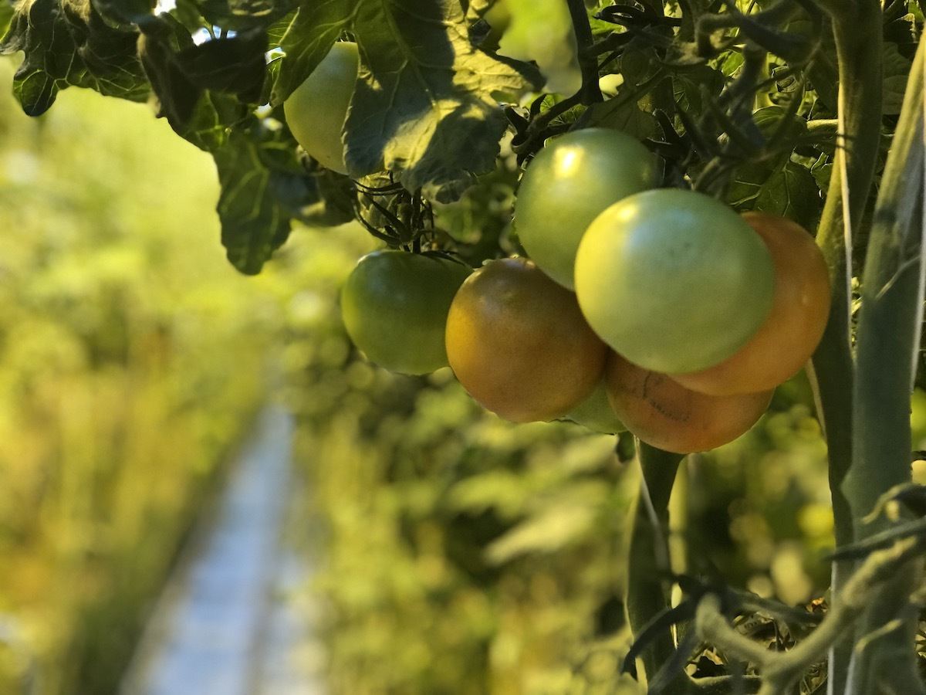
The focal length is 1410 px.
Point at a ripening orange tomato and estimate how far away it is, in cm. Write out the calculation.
Location: (783, 318)
Edge pixels: (742, 392), (811, 236)
Size in pixels = √((811 - 742)² + (392 - 236)²) = 171 px
Physical size ≈ 6.2 cm
Distance from the camera = focal length · physical size / size in pixels = 1410 · 6.2 / 171 = 51.1 cm
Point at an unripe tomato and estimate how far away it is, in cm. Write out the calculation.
Location: (673, 279)
Edge pixels: (577, 255), (769, 304)
Size in pixels = √((769 - 577)² + (304 - 255)²) = 198 px
Physical size ≈ 6.7 cm
Distance from the camera = focal length · physical size / size in pixels = 1410 · 6.7 / 198 = 47.7 cm
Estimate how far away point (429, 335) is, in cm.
67.4
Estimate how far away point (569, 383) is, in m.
0.587
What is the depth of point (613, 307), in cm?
48.2
